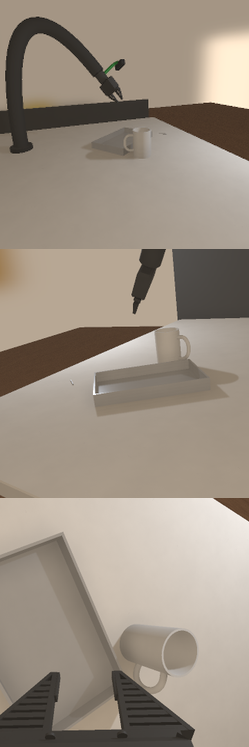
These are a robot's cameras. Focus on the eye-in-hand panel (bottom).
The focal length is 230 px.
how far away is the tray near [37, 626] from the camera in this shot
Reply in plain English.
The distance from the camera to the tray near [37, 626] is 31.2 cm.

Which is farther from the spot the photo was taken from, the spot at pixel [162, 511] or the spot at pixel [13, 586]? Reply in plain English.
Of the spot at pixel [162, 511] and the spot at pixel [13, 586], the camera is farther from the spot at pixel [162, 511].

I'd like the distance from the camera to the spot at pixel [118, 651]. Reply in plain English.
From the lens, the spot at pixel [118, 651] is about 39.3 cm away.

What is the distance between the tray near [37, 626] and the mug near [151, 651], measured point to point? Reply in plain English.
The distance of the tray near [37, 626] from the mug near [151, 651] is about 16.4 cm.

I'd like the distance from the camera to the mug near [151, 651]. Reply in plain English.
From the viewpoint of this photo, the mug near [151, 651] is 32.6 cm away.

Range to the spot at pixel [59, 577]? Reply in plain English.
The scene depth at the spot at pixel [59, 577] is 32.7 cm.

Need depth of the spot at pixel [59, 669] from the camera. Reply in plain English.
The camera sees the spot at pixel [59, 669] at a depth of 33.3 cm.

